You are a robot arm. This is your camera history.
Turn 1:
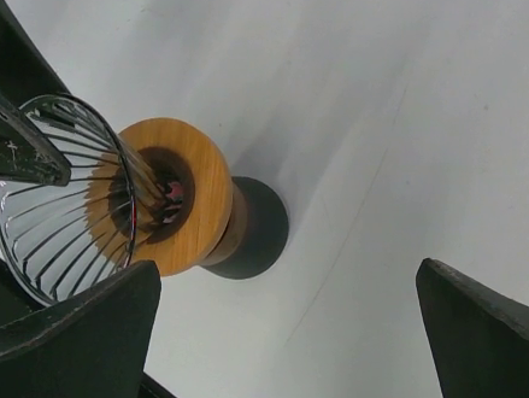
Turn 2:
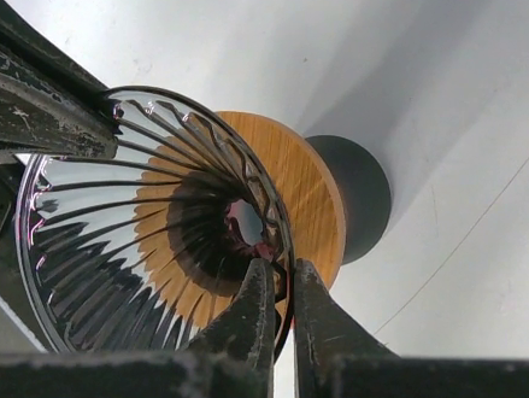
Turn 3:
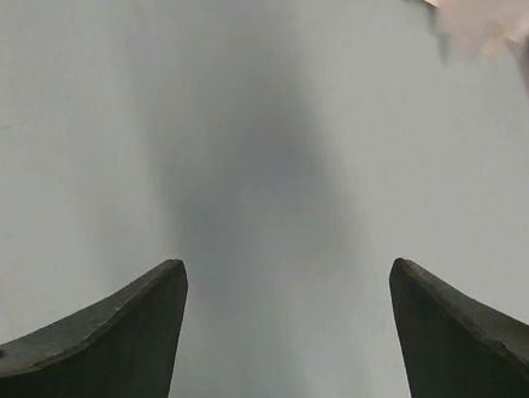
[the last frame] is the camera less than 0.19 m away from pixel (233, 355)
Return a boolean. false
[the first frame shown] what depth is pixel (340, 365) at 0.375 m
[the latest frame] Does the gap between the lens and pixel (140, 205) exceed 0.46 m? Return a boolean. false
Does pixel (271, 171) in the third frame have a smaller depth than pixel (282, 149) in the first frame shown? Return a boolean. true
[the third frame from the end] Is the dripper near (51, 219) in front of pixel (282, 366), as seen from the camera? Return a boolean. true
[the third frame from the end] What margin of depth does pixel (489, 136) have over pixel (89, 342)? 0.263 m
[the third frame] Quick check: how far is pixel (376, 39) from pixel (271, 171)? 0.123 m
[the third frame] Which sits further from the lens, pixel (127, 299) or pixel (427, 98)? pixel (427, 98)
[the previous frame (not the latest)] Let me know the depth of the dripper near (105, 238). 0.192 m
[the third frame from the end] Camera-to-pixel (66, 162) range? 0.237 m
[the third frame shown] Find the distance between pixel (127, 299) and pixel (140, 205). 0.270 m
